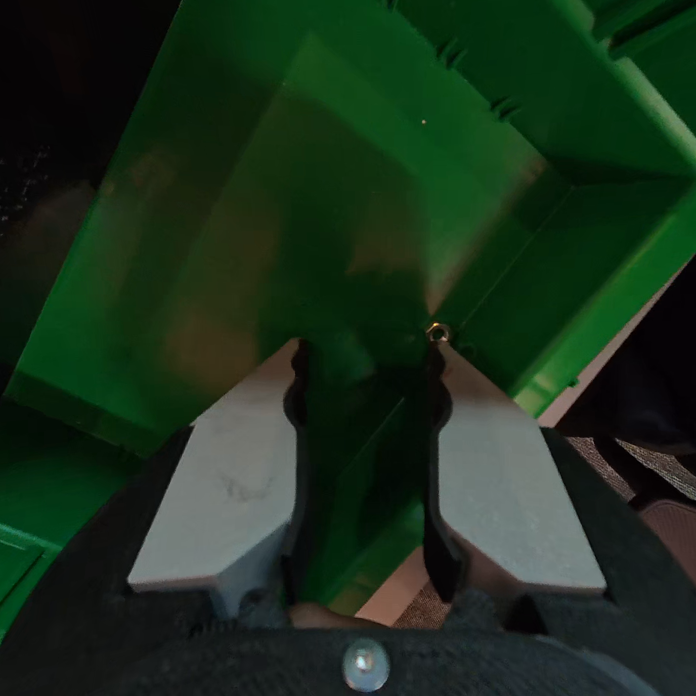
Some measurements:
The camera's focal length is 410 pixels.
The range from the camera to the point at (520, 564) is 6.1 cm.
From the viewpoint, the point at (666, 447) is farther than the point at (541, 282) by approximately 26.1 cm.
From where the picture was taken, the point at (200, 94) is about 13.1 cm away.
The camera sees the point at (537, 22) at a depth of 9.6 cm.
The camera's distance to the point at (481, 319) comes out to 15.3 cm.
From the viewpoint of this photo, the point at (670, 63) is 8.4 cm away.
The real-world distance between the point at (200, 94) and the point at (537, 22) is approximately 9.4 cm.
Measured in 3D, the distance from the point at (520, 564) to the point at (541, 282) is 9.9 cm.
